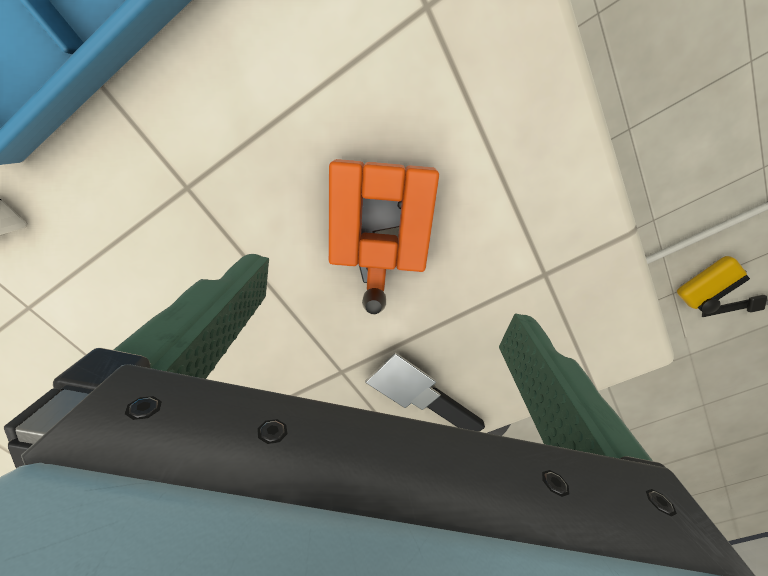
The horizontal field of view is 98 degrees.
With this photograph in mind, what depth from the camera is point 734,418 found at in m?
1.401

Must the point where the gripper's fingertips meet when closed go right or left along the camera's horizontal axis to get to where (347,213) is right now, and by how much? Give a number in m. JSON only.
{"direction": "left", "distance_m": 0.028}

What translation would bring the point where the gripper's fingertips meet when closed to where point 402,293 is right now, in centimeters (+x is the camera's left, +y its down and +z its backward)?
(-1.3, -0.3, -12.9)

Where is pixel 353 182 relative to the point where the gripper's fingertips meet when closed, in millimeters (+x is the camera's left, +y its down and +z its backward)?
(23, -76, -66)

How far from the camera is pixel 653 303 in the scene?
0.919 feet

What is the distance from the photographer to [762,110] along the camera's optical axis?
35.62 inches

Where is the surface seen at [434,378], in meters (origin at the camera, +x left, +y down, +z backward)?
(-0.048, 0.087, -0.321)

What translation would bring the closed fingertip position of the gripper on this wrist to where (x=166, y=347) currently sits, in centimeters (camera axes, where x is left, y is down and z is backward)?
(5.7, 0.7, 6.9)

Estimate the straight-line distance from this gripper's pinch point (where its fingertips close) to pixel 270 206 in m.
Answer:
0.149

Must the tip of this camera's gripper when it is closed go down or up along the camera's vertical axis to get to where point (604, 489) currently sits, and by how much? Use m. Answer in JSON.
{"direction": "down", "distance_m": 0.029}

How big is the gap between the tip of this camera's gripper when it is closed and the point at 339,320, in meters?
0.150

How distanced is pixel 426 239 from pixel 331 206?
6.9 centimetres

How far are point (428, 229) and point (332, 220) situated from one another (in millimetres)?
66

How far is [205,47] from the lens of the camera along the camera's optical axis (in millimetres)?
208

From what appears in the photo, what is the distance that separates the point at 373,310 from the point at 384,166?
3.89 inches

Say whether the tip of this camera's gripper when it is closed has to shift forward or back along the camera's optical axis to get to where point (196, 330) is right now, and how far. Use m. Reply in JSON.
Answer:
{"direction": "back", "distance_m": 0.060}

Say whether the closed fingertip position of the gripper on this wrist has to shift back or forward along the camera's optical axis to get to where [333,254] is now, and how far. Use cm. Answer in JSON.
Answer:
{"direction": "forward", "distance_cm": 8.9}

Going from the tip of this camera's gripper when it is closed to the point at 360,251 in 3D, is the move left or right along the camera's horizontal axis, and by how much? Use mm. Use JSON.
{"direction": "left", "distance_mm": 20}

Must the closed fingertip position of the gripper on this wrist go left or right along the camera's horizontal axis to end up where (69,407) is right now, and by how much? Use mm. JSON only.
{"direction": "left", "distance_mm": 61}

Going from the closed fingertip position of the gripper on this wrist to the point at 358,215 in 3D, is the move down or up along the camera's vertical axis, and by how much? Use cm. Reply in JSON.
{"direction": "up", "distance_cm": 5.7}
